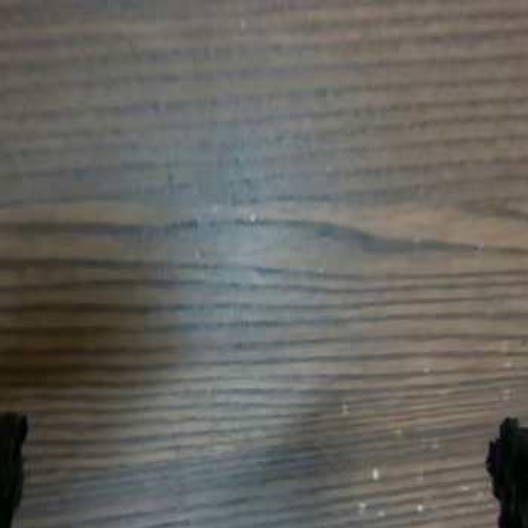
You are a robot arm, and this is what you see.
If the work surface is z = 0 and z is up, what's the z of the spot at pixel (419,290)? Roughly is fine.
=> 0 mm
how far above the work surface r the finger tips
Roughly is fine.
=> 48 mm
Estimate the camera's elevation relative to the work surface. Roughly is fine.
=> 142 mm
